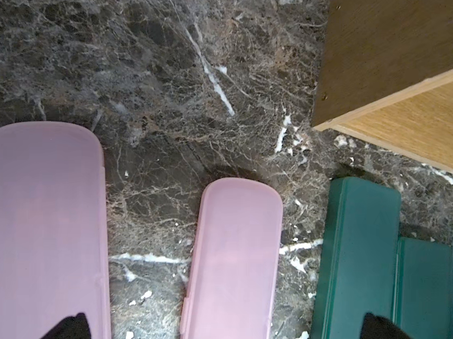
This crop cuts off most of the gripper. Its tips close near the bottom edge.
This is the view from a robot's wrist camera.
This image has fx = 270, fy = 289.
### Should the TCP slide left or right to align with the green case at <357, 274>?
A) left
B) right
B)

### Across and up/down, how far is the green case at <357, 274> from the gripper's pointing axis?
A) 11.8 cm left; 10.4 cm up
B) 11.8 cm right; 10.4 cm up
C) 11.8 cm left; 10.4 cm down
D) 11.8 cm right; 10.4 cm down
D)

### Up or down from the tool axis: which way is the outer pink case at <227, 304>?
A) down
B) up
A)

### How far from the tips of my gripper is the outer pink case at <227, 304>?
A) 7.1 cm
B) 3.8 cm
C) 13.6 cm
C)

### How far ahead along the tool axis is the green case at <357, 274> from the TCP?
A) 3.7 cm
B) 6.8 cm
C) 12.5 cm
C)

